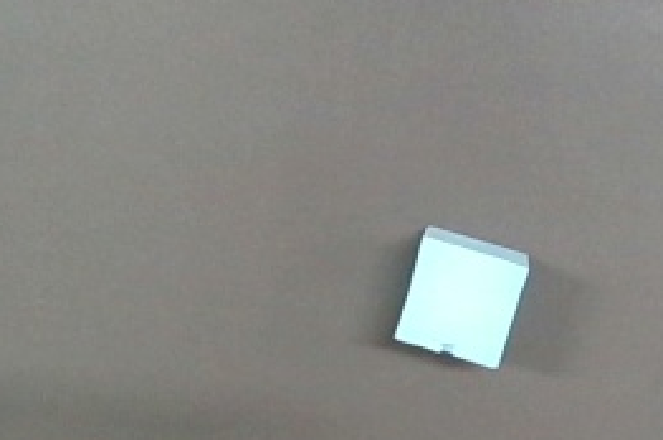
Q: the blue block @ (x=466, y=281) how wide
A: It's about 2.3 in across.
